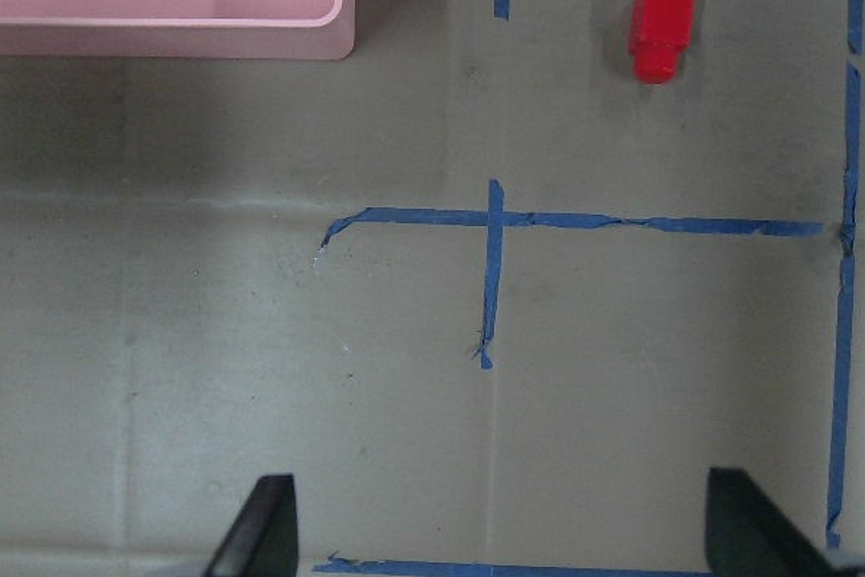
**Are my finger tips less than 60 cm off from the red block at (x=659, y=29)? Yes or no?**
yes

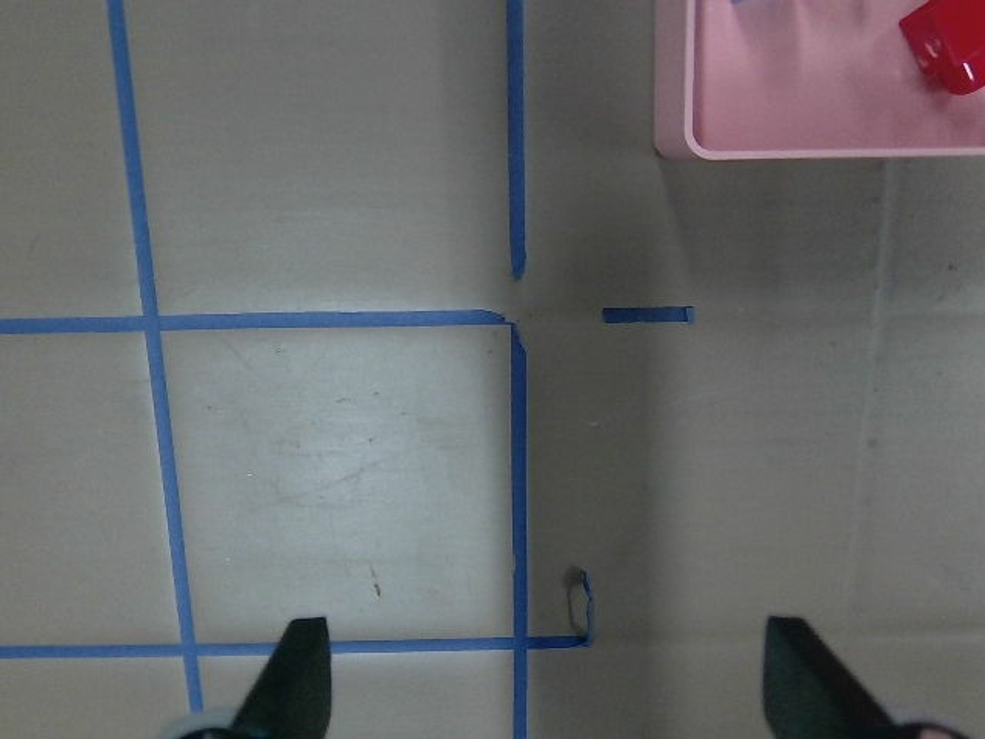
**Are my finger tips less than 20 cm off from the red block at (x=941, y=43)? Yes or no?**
no

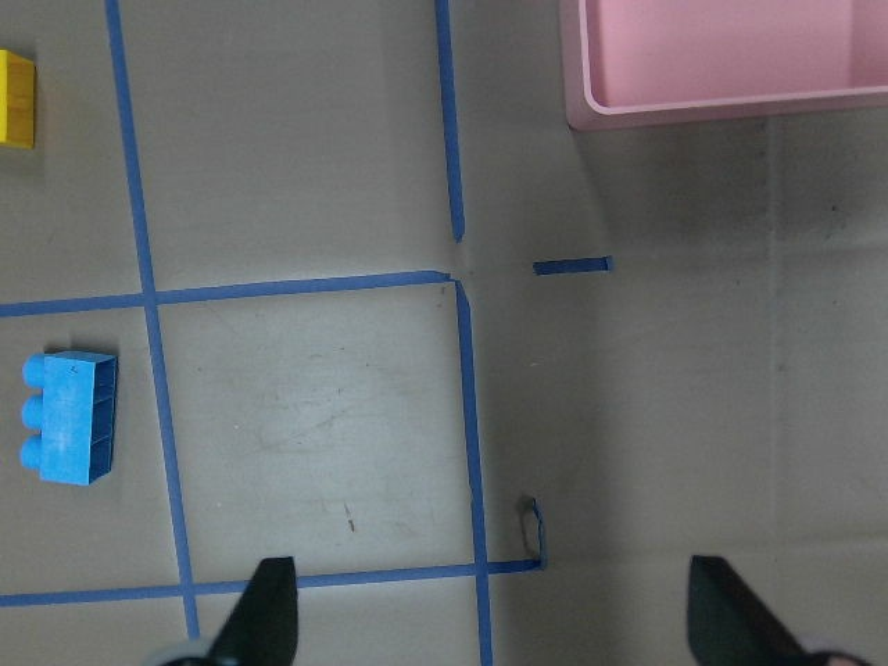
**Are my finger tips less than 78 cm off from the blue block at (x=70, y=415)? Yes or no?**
yes

